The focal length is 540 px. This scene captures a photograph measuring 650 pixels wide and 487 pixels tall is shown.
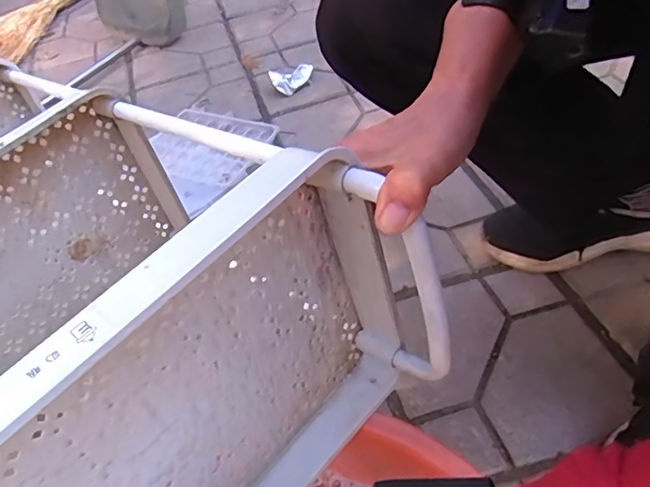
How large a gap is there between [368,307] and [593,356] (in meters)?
0.315

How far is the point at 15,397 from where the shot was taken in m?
0.230

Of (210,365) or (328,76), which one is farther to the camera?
(328,76)

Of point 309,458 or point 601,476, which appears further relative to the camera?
point 309,458

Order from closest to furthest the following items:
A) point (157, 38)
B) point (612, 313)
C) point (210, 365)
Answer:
point (210, 365)
point (612, 313)
point (157, 38)

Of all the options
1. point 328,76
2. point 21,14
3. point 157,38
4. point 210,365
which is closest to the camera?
point 210,365

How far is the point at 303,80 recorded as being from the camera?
41.95 inches

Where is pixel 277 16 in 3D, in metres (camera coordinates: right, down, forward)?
(-0.115, -0.545, 1.321)

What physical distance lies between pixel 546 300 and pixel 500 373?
121 mm

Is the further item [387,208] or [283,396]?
[283,396]

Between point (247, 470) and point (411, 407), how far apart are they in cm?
23.0

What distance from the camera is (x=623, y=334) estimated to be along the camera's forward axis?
61.9 centimetres

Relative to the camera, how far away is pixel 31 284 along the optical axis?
53.4 centimetres

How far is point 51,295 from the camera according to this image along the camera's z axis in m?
0.551

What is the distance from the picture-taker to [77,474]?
29.6 centimetres

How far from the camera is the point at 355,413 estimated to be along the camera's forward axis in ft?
1.460

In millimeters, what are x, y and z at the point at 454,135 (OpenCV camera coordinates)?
(76, -64, 328)

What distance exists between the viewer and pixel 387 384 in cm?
45.8

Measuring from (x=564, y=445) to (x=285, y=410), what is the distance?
293 mm

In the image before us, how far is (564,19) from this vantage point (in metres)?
0.354

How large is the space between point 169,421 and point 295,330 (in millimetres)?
111

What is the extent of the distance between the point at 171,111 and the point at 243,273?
798 mm

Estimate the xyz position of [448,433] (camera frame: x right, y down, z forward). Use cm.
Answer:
(12.7, 19.6, 56.1)
